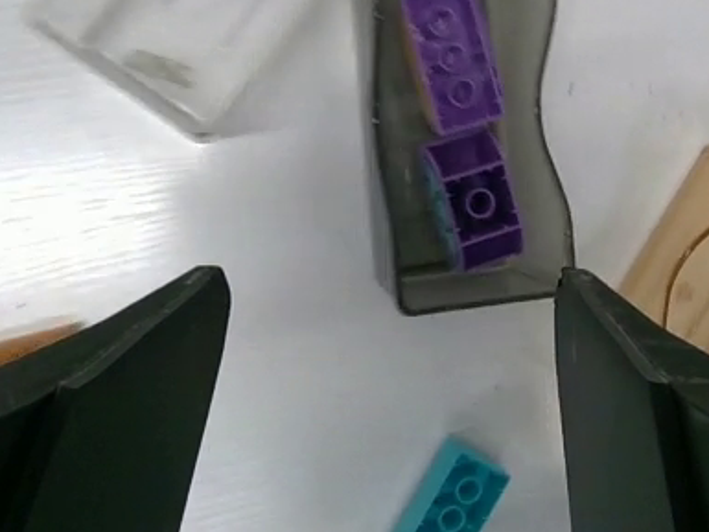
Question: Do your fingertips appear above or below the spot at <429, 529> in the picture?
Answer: above

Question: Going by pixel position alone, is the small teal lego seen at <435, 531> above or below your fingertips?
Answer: below

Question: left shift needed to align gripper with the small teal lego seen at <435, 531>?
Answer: no

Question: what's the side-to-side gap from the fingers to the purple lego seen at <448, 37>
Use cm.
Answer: right 2.5 cm

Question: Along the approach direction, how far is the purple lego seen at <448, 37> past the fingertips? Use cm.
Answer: about 17.7 cm

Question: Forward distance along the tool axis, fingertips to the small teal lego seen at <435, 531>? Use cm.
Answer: about 1.8 cm

